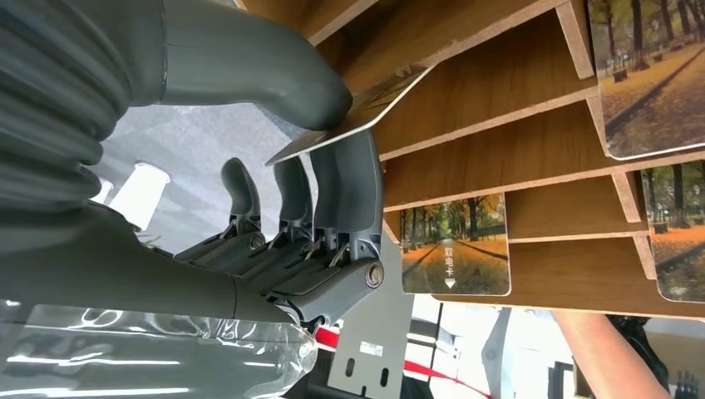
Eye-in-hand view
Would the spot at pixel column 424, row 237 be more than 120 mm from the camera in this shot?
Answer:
yes
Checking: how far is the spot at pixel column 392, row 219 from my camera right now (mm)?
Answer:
Maybe 163 mm.
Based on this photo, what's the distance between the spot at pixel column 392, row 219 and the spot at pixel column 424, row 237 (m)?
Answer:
Roughly 0.017 m in a straight line.
